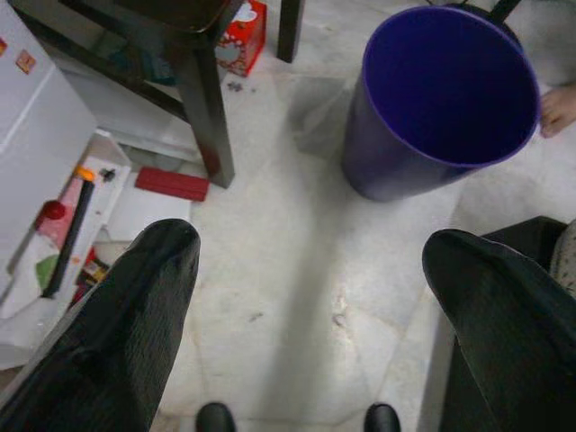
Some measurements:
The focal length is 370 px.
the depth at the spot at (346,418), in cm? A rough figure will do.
68 cm.
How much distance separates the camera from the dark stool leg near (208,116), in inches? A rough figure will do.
20 in.
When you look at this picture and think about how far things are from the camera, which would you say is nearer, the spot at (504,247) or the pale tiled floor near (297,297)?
The spot at (504,247).
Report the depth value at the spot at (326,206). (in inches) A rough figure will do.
32 in.
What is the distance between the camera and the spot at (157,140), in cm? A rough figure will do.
74 cm.
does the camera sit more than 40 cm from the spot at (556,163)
Yes.
